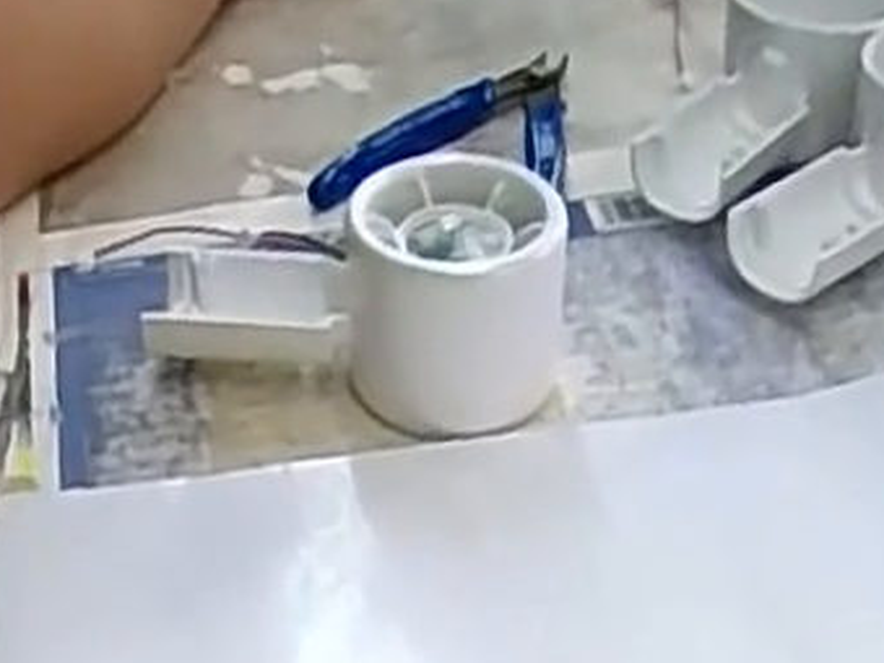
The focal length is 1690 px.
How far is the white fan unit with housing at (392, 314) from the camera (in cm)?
46.7
